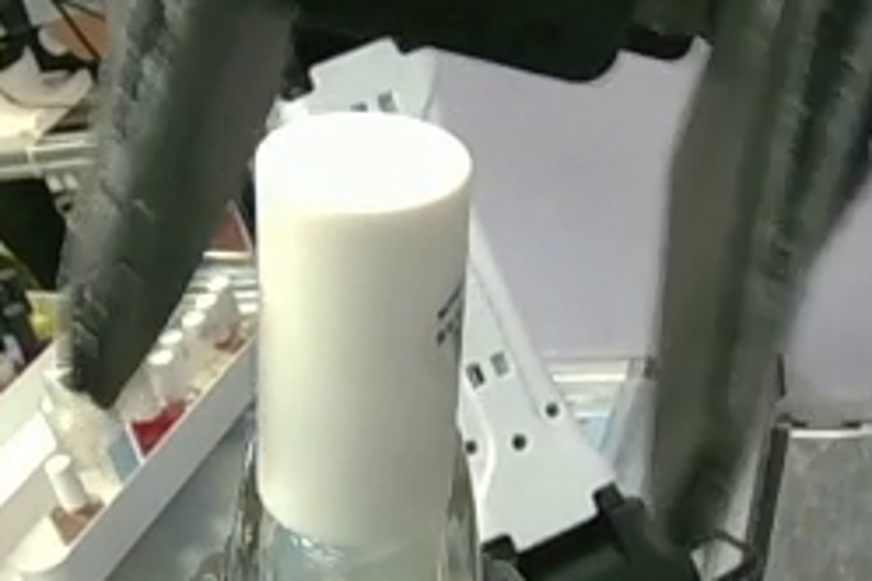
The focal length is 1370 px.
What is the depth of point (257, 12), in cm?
12.7
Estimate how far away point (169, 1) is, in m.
0.103
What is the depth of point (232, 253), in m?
1.053
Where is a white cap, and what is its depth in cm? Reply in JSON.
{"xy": [365, 194], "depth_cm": 9.2}
